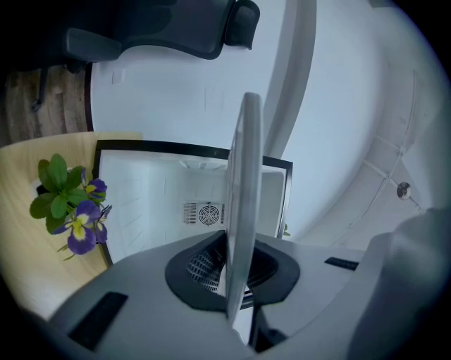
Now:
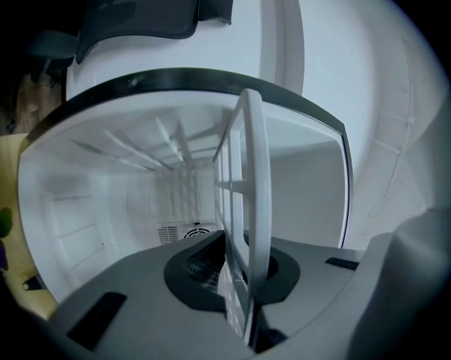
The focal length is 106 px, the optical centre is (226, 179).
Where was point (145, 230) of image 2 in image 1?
[174, 204]
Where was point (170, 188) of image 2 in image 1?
[195, 179]
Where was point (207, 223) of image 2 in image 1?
[216, 203]
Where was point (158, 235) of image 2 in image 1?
[183, 208]
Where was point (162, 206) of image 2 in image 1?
[189, 189]
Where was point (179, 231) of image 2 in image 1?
[197, 206]
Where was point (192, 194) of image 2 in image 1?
[208, 184]
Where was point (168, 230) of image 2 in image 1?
[190, 205]
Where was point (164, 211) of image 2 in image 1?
[190, 193]
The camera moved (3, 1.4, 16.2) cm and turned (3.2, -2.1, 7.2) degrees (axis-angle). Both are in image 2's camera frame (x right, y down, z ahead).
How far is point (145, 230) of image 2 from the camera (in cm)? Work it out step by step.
Same point in image 1: (174, 204)
Lens distortion: too large to triangulate
Depth: about 20.1 cm
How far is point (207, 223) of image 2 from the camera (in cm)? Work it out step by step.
Same point in image 1: (216, 203)
Lens distortion: small
Without the rotation = (216, 203) rotated by (-3.2, 2.1, -7.2) degrees = (223, 210)
Shift in x = 223 - 207 = 16 px
Pixels from centre = 223 - 226 = -3 px
Depth = (focal length * move right - pixels from centre * move ahead) / shift = (106 * 3 - (-3) * 16.2) / 16 = (318 - (-48.6)) / 16 = 366.6 / 16 = 22.9 cm
